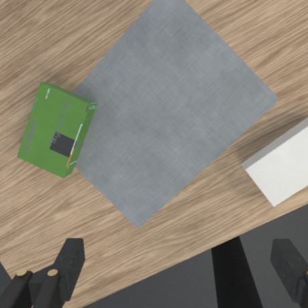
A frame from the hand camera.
Which is farther away in this picture, the spot at pixel (201, 226) or the spot at pixel (305, 47)?
Answer: the spot at pixel (201, 226)
How much greater is the camera distance to the spot at pixel (216, 286) than to the spot at pixel (73, 14)?
Answer: 25.3 centimeters
how far away is the box seen at (56, 129) from the camera in this shot
Answer: 39.6 centimeters
Range to the spot at pixel (180, 11)?
Answer: 37.7 centimeters
